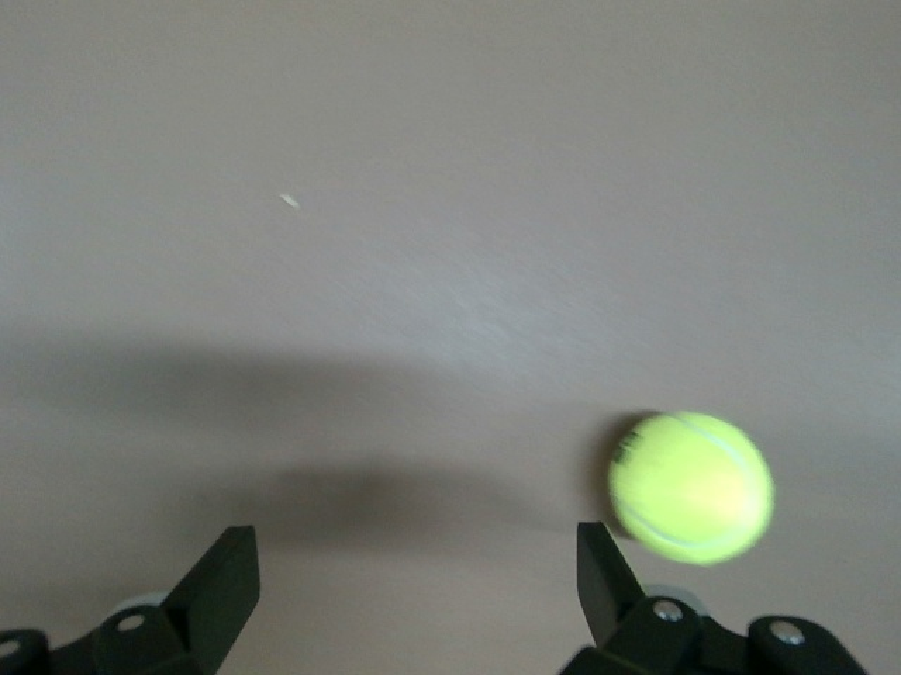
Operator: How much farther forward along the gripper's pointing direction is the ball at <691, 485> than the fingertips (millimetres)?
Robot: 61mm
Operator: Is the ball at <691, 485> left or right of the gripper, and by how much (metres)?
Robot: Right: 0.111m
